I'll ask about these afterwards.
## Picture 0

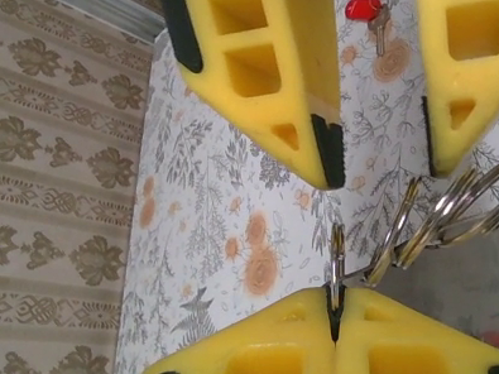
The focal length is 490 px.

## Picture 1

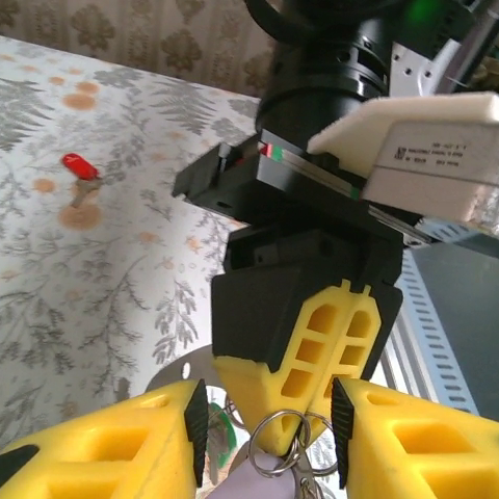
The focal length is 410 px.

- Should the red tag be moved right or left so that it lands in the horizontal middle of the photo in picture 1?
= right
